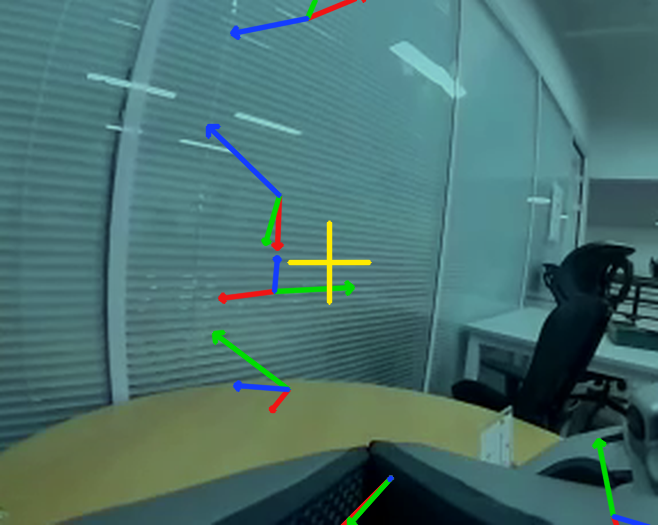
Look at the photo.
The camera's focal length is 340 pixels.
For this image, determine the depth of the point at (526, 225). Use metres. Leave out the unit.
2.16
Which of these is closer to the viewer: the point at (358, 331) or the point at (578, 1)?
point at (358, 331)
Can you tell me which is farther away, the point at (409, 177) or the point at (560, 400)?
point at (409, 177)
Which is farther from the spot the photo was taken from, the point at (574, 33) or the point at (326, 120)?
point at (574, 33)
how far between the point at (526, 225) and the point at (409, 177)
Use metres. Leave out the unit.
1.43
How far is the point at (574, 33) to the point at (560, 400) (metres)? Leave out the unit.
3.69
